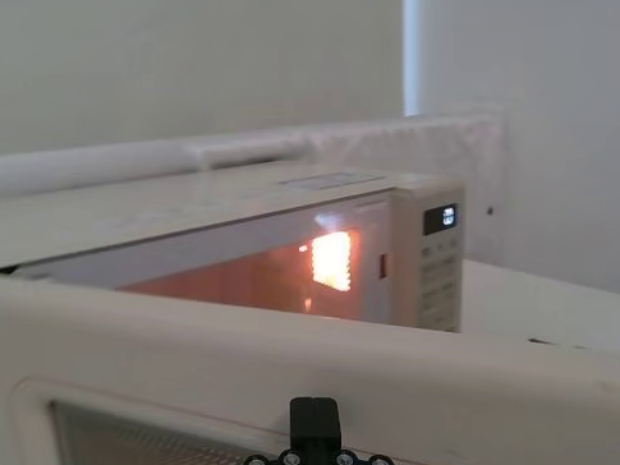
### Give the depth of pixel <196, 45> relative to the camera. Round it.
75 cm

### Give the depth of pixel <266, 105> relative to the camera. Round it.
86 cm

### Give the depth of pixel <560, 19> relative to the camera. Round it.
95 cm

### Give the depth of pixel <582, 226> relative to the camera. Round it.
100 cm

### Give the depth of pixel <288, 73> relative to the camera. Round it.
88 cm

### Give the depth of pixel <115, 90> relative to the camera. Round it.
67 cm

